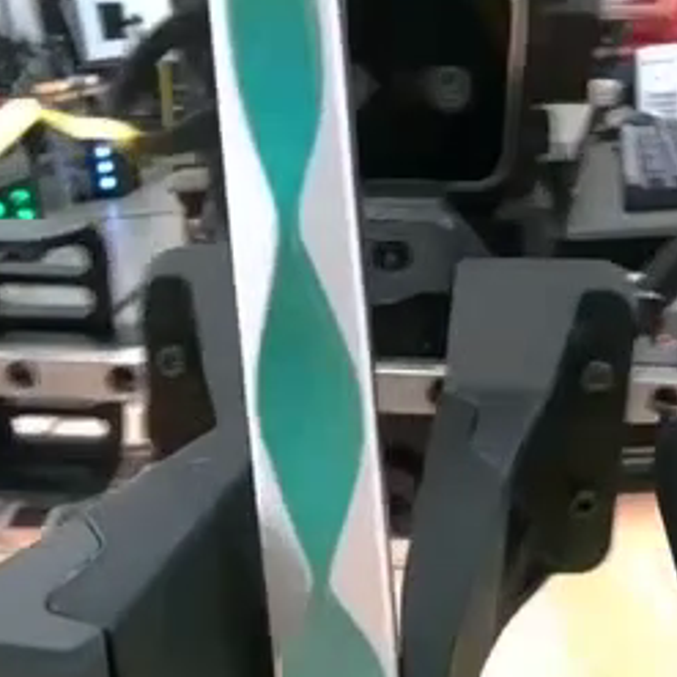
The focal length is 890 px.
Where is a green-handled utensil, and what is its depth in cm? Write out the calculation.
Position in the image: (297, 352)
Opposite edges: (236, 300), (362, 289)
Span in the image = √((362 - 236)² + (300 - 289)²) = 126 px
True span ≈ 1.1 cm
Depth = focal length · true span / span in the image = 890 · 1.1 / 126 = 7.8 cm
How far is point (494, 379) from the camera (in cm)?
13.4
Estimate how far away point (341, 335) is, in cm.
7.7
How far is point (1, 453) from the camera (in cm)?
17.6
